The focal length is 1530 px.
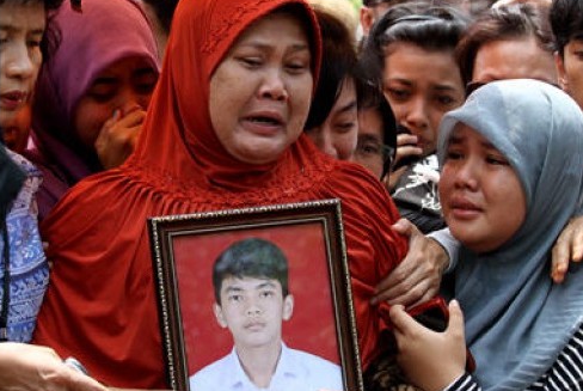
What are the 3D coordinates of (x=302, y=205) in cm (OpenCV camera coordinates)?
(3, 2, 357)

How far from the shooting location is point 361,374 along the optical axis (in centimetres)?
355

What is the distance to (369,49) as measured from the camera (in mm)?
5293

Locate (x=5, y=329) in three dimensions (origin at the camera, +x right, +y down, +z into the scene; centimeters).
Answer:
(-65, 30, 347)

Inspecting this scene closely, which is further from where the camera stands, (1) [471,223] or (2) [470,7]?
(2) [470,7]

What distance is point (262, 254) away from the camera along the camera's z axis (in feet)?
11.6

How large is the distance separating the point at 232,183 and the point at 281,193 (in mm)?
123

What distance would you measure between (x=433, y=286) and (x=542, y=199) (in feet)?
1.19

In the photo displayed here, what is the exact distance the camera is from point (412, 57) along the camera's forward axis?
16.9 feet

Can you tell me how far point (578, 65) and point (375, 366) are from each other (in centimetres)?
137

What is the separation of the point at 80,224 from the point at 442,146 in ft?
3.22

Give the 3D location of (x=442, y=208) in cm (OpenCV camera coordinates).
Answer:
(39, 3, 396)

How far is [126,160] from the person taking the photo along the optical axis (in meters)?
3.93

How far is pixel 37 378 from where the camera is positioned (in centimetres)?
319

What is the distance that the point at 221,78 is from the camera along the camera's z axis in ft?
12.3

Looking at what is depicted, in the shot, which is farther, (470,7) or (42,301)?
(470,7)

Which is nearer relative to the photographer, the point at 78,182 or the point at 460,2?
the point at 78,182

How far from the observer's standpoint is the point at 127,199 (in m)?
3.68

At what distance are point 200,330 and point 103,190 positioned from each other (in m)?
0.44

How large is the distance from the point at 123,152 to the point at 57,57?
1.23 ft

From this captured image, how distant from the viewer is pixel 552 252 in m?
3.85
